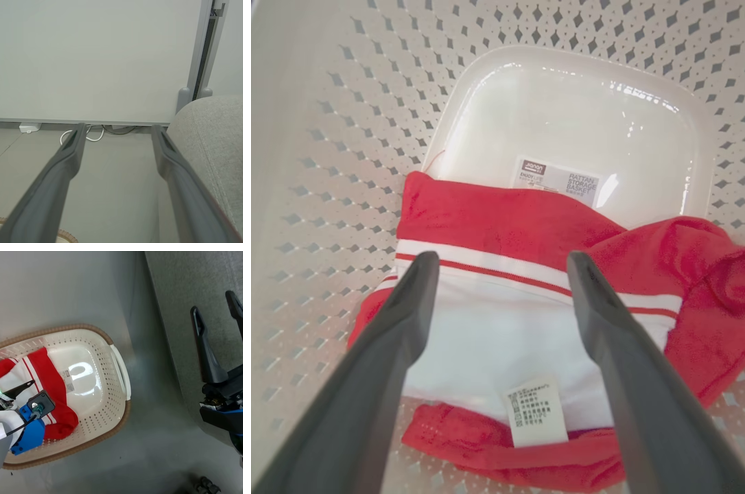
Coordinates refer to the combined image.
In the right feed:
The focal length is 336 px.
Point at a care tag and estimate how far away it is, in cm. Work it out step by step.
Position in the image: (535, 411)
Opposite edges: (528, 381), (541, 445)
Span in the image = sqrt((541 - 528)**2 + (445 - 381)**2) = 65 px
True span ~ 3.0 cm
Distance from the camera = focal length * true span / span in the image = 336 * 3.0 / 65 = 15.5 cm
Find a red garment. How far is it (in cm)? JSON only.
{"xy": [493, 329], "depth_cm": 17.0}
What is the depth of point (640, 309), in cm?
16.9
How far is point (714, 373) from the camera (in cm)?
15.2
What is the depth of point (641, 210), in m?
0.223
